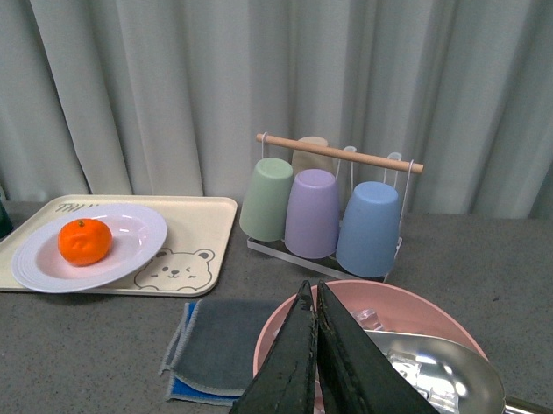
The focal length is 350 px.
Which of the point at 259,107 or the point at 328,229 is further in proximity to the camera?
the point at 259,107

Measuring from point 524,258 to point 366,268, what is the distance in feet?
1.035

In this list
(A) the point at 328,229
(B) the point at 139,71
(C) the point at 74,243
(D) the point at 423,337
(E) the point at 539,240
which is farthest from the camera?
(E) the point at 539,240

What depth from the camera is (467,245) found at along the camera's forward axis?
0.600 metres

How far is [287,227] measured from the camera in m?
0.489

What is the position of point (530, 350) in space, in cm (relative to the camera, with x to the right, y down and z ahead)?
(30.7, 17.4, 41.5)

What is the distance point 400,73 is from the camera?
58.3 centimetres

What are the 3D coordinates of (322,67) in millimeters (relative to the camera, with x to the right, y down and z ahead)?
(76, -231, 580)

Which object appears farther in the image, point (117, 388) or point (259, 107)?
point (259, 107)

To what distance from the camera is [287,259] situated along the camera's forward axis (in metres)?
0.559

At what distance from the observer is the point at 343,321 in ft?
0.265

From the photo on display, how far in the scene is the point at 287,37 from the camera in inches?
22.34

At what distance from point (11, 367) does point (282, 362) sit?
47.3 cm

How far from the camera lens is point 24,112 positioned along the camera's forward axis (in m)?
0.619

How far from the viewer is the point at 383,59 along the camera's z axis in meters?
0.595

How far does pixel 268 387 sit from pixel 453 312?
0.482 metres

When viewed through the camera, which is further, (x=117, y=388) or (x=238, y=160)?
(x=238, y=160)

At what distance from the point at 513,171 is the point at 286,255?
0.463m

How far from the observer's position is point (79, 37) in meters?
0.548

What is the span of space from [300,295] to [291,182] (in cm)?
39.1

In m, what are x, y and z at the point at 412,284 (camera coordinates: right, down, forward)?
(0.202, 0.116, 0.515)

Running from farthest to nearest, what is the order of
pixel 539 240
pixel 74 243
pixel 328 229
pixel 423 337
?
pixel 539 240 → pixel 74 243 → pixel 328 229 → pixel 423 337

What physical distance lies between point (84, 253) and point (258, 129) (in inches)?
13.53
